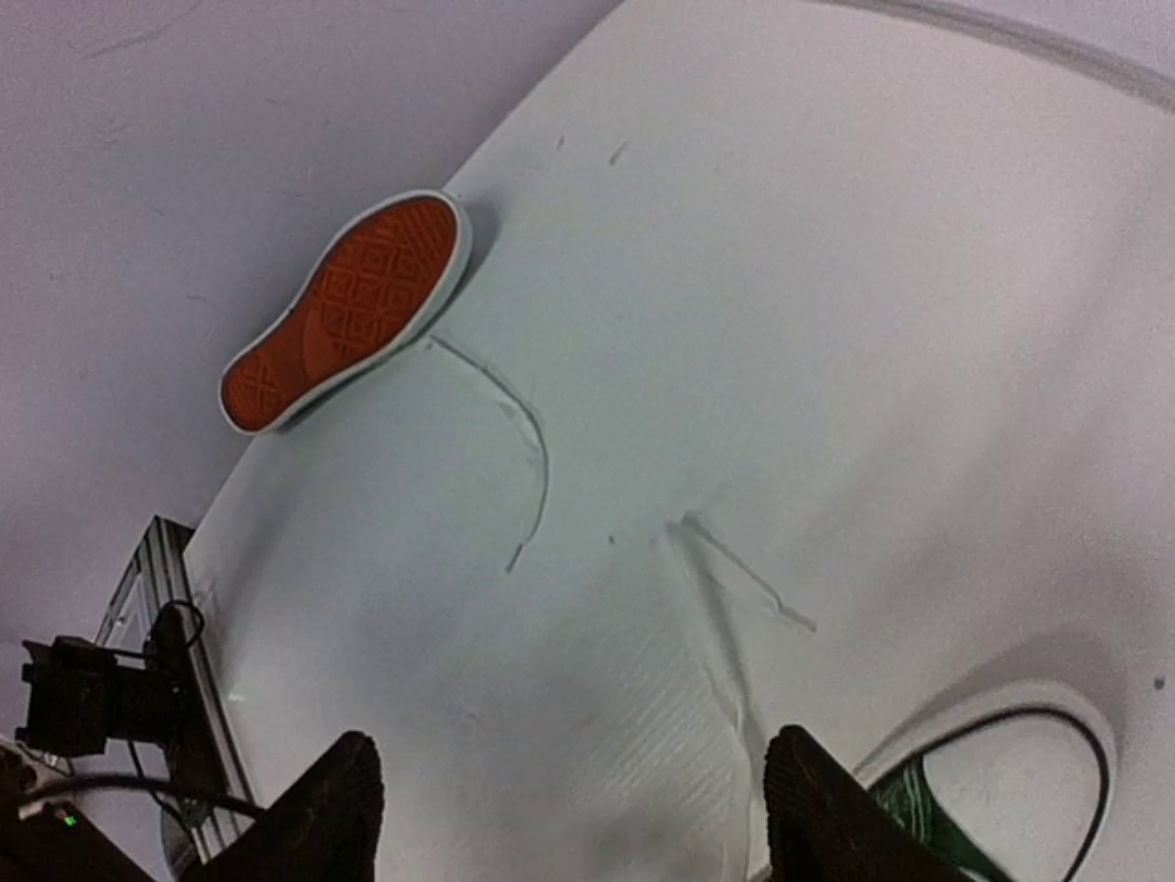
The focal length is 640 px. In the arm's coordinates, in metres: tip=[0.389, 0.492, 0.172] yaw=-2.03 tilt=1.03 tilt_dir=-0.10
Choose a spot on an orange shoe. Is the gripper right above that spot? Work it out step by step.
Orange shoe: pixel (390, 271)
Where the gripper would land: (794, 732)
Offset right in the image ≈ -0.217 m
Offset up in the image ≈ 0.295 m
Image right, in the arm's axes = (cos(yaw), sin(yaw)) = (cos(-2.03), sin(-2.03)) = (-0.443, -0.896)
Image up, in the arm's axes = (-sin(yaw), cos(yaw)) = (0.896, -0.443)
Move = offset right × image right + offset up × image up = -0.217 × (-0.443, -0.896) + 0.295 × (0.896, -0.443) = (0.360, 0.064) m
New position = tip + move = (0.389, 0.492) + (0.360, 0.064) = (0.749, 0.556) m
Length of the move = √(0.360² + 0.064²) = 0.366 m
Lined up (within 0.02 m)? 0.366 ≥ 0.02, so no
